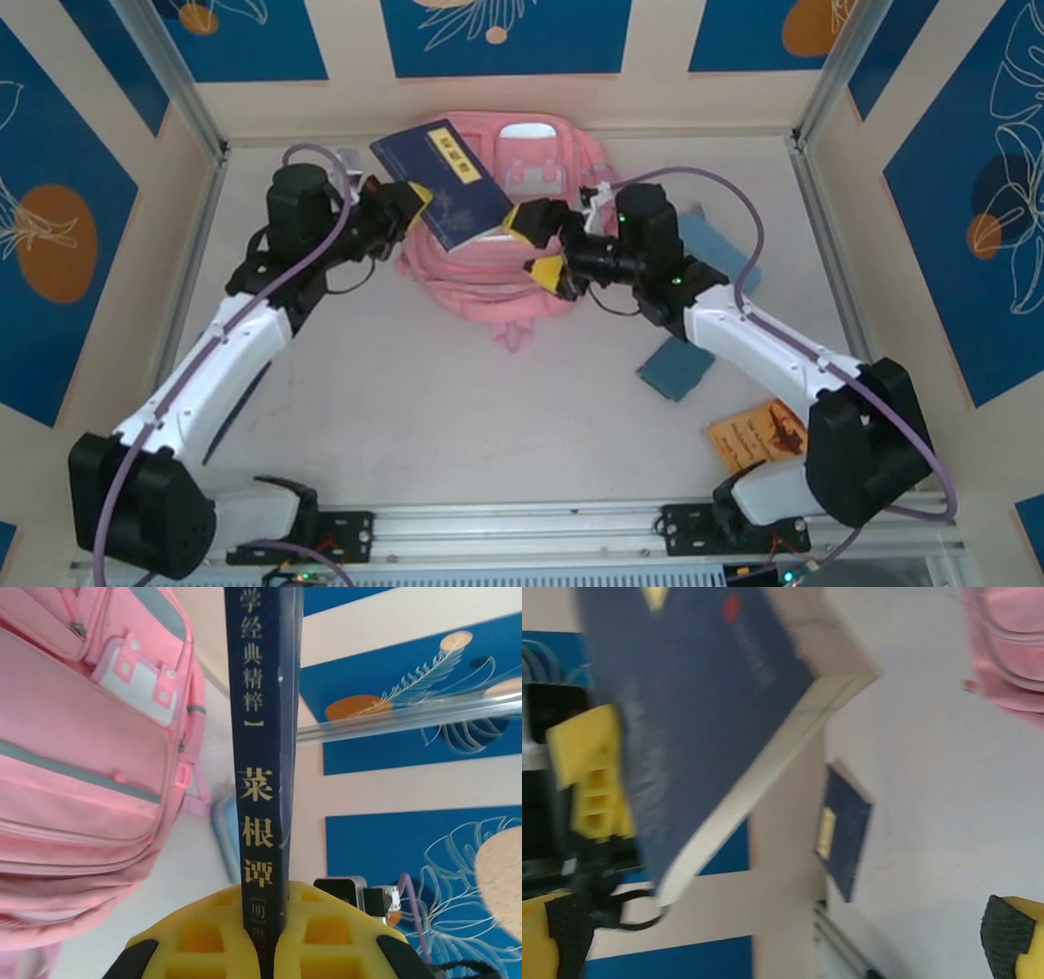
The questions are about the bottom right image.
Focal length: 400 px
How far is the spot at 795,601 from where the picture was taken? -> Approximately 8.5cm
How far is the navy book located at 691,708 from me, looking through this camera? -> Approximately 11.8cm
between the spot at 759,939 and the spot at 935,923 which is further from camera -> The spot at 759,939
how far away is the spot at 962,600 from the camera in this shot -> Approximately 36.2cm
